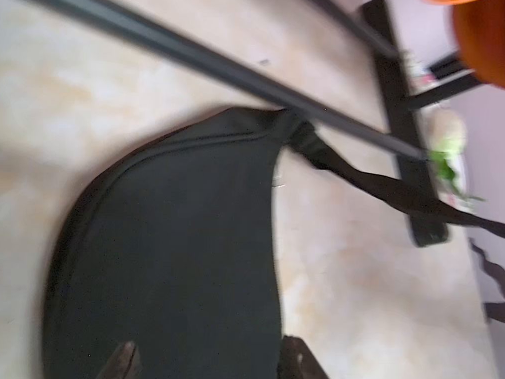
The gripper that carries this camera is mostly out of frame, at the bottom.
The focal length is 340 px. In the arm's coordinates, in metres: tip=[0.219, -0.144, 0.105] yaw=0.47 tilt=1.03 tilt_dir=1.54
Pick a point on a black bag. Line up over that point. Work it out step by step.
Black bag: pixel (161, 266)
Where the gripper would land: (90, 344)
Error right in the picture ≈ 0.036 m
Error up in the picture ≈ 0.037 m
Picture right, in the arm's axes = (cos(yaw), sin(yaw)) = (cos(0.47), sin(0.47)) = (0.892, 0.453)
Picture up, in the arm's axes = (-sin(yaw), cos(yaw)) = (-0.453, 0.892)
Move = error right * picture right + error up * picture up = 0.036 * (0.892, 0.453) + 0.037 * (-0.453, 0.892) = (0.015, 0.049) m
Goal = tip + move = (0.219, -0.144) + (0.015, 0.049) = (0.234, -0.095) m
Length of the move = sqrt(0.015^2 + 0.049^2) = 0.051 m
Lined up to begin with (within 0.02 m)? 0.051 >= 0.02, so no
